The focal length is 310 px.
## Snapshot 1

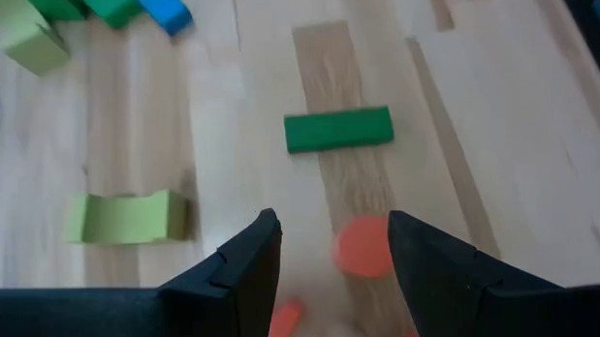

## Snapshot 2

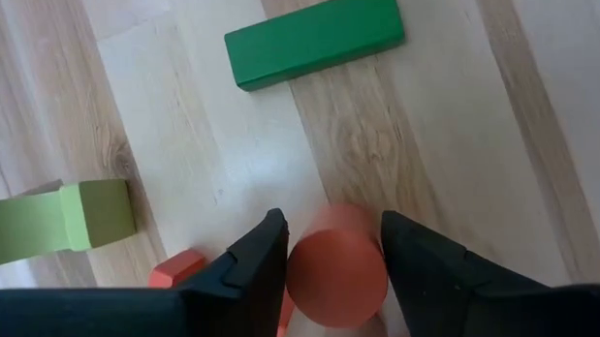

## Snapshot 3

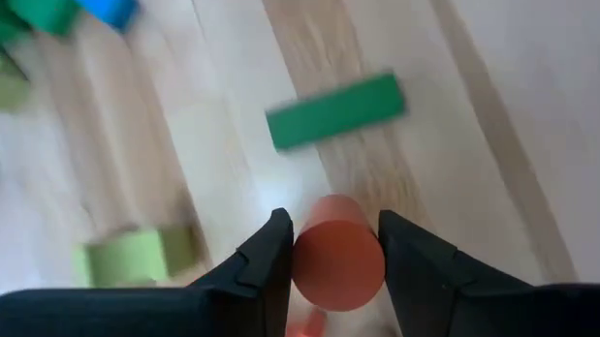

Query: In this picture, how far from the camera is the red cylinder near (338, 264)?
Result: The depth of the red cylinder near (338, 264) is 9.7 cm.
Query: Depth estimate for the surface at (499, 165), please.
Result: Looking through the camera, the surface at (499, 165) is about 16.8 cm away.
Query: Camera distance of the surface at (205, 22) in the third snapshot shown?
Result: The range from the camera to the surface at (205, 22) in the third snapshot shown is 20.4 cm.
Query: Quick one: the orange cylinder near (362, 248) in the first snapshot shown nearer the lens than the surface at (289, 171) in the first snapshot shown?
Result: yes
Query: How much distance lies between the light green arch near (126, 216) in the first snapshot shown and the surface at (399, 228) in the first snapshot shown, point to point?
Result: The surface at (399, 228) in the first snapshot shown lies at a distance from the light green arch near (126, 216) in the first snapshot shown of about 17.9 cm.
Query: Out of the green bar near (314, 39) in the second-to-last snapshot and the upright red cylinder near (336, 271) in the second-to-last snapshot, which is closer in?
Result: Of the upright red cylinder near (336, 271) in the second-to-last snapshot and the green bar near (314, 39) in the second-to-last snapshot, the one nearer the lens is the upright red cylinder.
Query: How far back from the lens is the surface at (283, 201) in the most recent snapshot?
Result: The surface at (283, 201) in the most recent snapshot is at a depth of 19.1 cm.
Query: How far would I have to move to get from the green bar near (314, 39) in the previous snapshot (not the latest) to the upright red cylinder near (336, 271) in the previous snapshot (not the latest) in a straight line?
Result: The distance of the green bar near (314, 39) in the previous snapshot (not the latest) from the upright red cylinder near (336, 271) in the previous snapshot (not the latest) is about 9.5 cm.
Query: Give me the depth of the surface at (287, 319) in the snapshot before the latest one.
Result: The camera sees the surface at (287, 319) in the snapshot before the latest one at a depth of 13.1 cm.
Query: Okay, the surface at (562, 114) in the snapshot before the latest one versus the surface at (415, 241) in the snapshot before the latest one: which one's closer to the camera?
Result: Of the two, the surface at (562, 114) in the snapshot before the latest one and the surface at (415, 241) in the snapshot before the latest one, the one nearest the camera is the surface at (415, 241) in the snapshot before the latest one.
